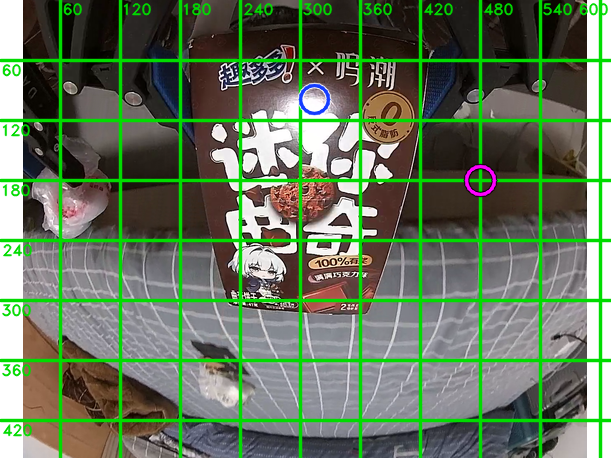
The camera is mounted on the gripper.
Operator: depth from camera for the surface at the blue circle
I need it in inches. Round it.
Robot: 3
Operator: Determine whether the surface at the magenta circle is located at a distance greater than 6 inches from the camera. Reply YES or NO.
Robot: YES
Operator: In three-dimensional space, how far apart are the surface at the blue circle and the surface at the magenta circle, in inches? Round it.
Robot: 17
